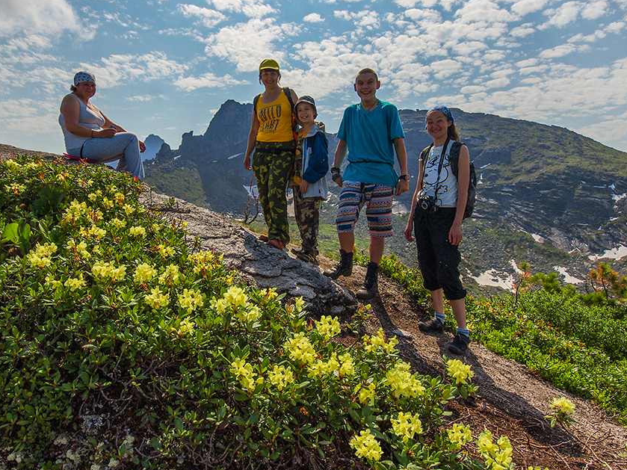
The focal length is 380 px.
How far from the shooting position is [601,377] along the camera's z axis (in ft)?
17.4

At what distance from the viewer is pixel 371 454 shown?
2.13 m

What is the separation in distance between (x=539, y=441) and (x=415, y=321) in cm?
230

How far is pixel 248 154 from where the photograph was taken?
625 centimetres

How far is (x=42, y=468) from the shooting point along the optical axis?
1.96 m

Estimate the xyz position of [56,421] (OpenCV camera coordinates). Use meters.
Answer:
(-1.55, 1.11, 2.17)

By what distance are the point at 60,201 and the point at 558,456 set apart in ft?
17.1

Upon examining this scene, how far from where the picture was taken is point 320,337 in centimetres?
279

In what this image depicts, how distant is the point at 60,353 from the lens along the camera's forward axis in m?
2.39

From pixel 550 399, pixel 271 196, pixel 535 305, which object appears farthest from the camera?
pixel 535 305

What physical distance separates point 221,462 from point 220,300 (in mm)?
983

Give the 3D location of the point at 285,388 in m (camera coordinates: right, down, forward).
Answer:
(-0.18, 0.89, 2.25)

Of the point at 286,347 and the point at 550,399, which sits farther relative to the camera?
the point at 550,399

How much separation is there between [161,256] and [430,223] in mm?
3217

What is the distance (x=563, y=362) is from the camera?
574 cm

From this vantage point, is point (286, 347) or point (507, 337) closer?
point (286, 347)

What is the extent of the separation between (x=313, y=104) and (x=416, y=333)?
350 centimetres

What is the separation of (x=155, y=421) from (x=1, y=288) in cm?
154

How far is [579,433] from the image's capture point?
366 centimetres

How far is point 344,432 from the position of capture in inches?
97.3

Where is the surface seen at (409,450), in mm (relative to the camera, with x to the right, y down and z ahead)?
(535, 1232, 2318)

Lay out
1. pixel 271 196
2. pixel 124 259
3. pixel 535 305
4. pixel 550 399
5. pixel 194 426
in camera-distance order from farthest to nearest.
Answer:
pixel 535 305 > pixel 271 196 > pixel 550 399 > pixel 124 259 > pixel 194 426

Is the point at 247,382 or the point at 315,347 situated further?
the point at 315,347
